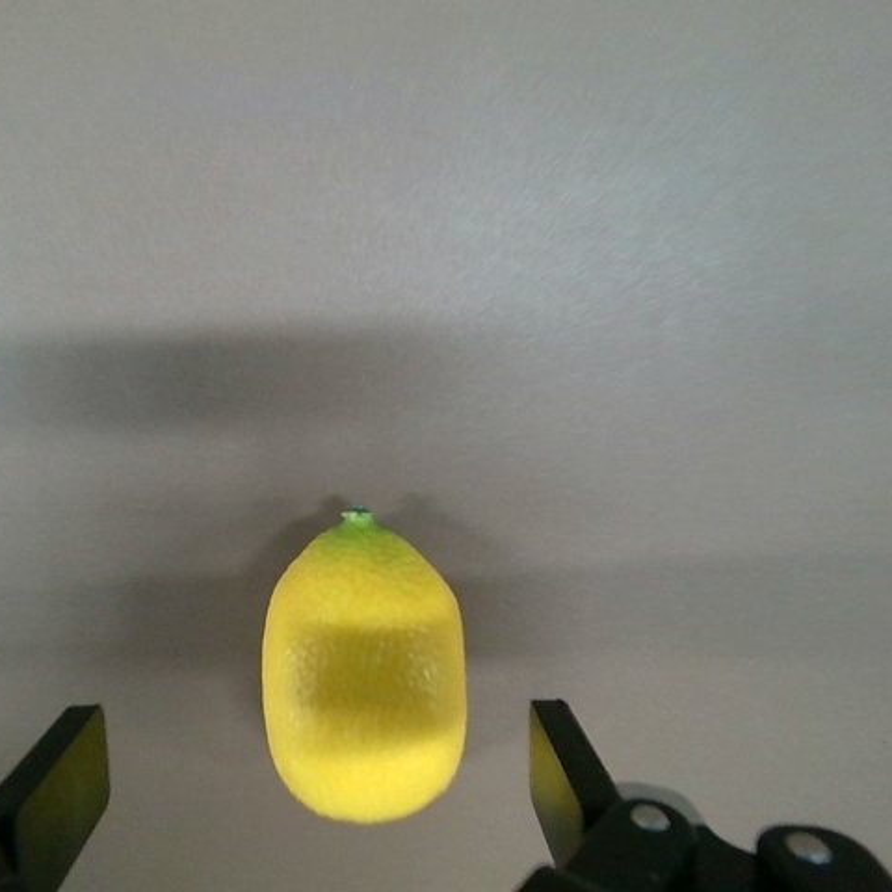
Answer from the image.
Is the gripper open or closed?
Open
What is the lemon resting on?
A plain grey surface
how much to move the arm left or right and up or down so it lines up with the lemon at pixel (363, 669)
Right 0.010m and up 0.000m
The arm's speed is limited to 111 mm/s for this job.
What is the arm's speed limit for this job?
111 mm/s
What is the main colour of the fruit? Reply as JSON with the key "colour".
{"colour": "yellow"}
